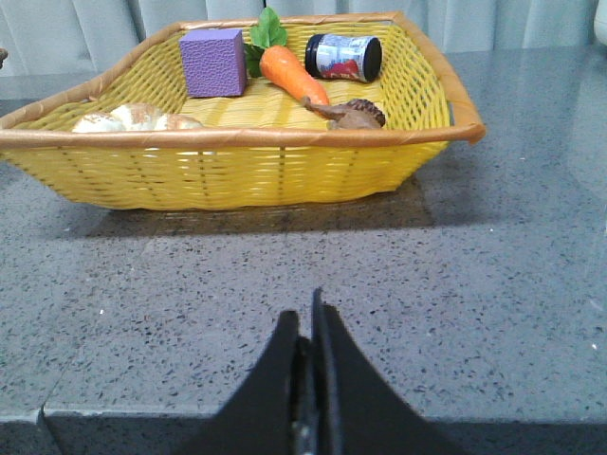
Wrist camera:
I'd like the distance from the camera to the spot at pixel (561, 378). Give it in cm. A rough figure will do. Somewhere near 19 centimeters.
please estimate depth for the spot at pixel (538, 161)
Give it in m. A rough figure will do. The spot at pixel (538, 161) sits about 0.36 meters away.
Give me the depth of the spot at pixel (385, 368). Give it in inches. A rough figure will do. Its depth is about 8 inches.
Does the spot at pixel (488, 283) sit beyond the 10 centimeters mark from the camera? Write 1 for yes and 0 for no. 1
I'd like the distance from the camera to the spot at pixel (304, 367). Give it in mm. The camera is 94 millimeters from the spot at pixel (304, 367).
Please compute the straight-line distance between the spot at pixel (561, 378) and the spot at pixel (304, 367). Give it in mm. I'd say 141 millimeters.
